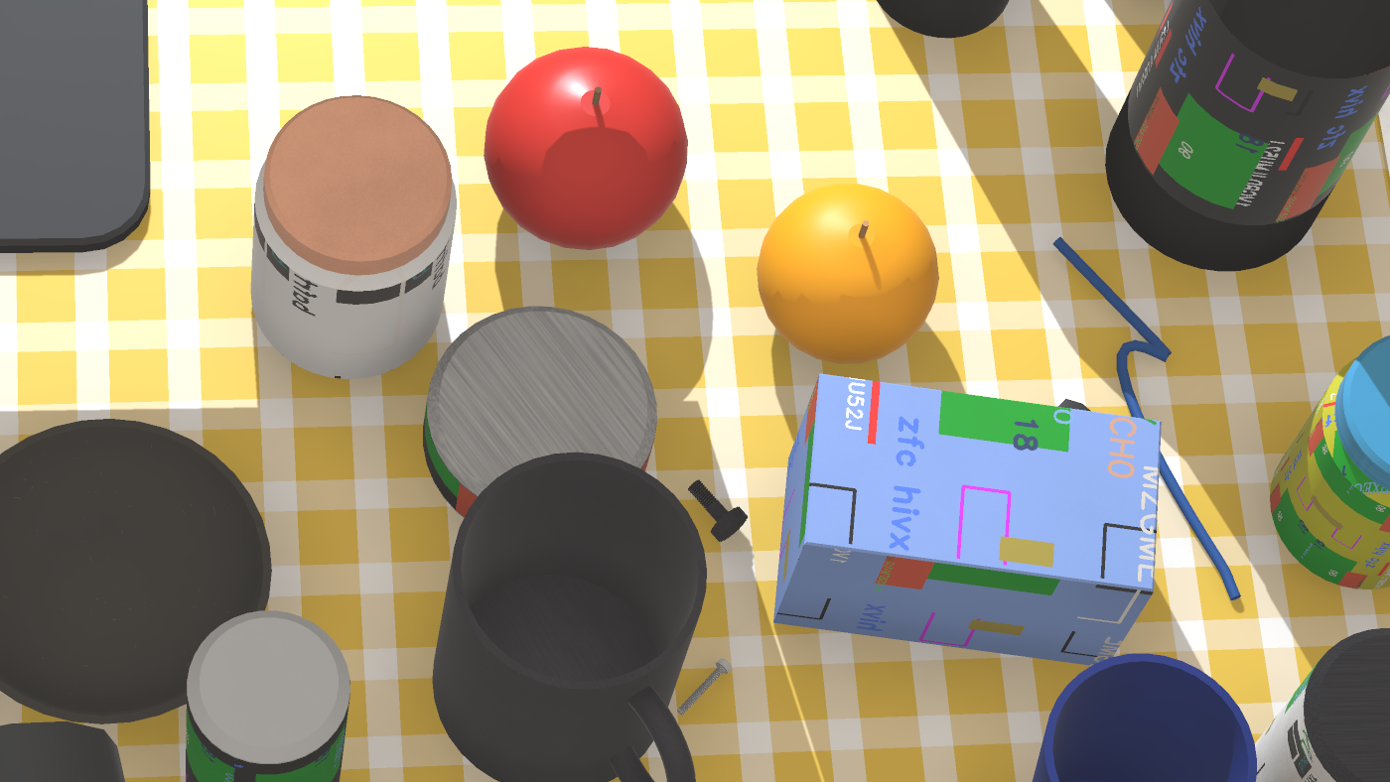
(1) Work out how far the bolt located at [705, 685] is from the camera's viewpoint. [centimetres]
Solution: 140
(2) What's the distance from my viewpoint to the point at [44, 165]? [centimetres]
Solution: 145
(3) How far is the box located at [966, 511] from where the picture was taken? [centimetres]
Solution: 136
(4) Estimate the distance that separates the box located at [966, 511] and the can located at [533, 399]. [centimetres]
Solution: 17
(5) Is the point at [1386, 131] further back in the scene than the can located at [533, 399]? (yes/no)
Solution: yes
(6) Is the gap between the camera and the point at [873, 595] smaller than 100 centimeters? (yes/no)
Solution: no
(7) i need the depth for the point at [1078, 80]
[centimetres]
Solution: 154
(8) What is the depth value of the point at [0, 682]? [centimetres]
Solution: 135
